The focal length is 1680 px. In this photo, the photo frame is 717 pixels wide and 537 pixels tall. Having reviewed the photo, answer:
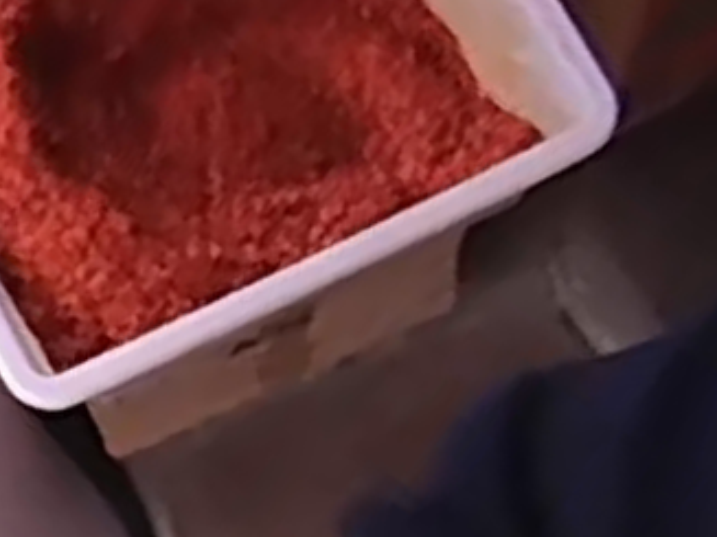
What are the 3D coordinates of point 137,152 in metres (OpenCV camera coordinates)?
(-0.143, -0.075, 1.076)

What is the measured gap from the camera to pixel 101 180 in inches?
41.45

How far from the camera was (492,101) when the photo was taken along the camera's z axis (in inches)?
44.44

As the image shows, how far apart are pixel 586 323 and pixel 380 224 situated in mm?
419

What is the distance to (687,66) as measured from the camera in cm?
132.0

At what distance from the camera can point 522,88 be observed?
42.94 inches

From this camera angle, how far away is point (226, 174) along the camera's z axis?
108.2 cm

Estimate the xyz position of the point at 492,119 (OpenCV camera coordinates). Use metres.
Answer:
(0.086, -0.097, 1.114)

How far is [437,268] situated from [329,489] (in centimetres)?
28.2

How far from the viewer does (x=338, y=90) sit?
1132 millimetres

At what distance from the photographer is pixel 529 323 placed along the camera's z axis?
1.397 meters

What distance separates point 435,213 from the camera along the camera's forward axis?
3.357 ft

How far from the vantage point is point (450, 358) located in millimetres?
1397

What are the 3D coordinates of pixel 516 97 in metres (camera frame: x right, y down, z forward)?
(0.100, -0.110, 1.104)

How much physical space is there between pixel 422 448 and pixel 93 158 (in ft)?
1.564
